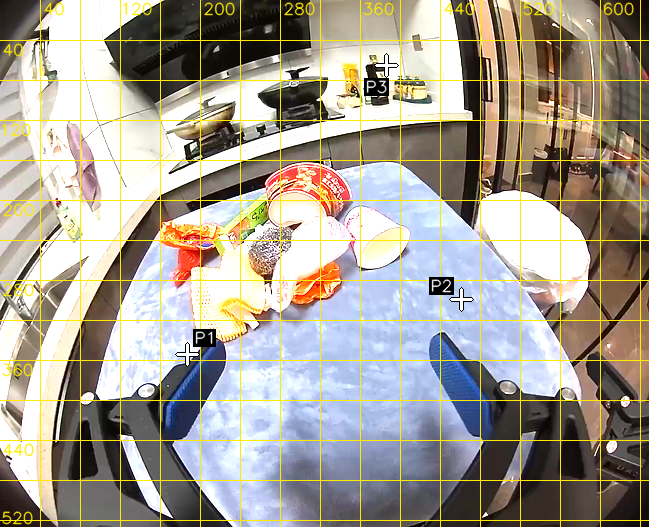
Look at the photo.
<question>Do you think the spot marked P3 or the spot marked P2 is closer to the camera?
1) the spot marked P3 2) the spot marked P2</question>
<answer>2</answer>
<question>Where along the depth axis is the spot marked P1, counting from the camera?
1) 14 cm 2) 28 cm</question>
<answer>2</answer>
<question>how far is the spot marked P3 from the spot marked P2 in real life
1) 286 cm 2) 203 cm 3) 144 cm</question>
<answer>3</answer>
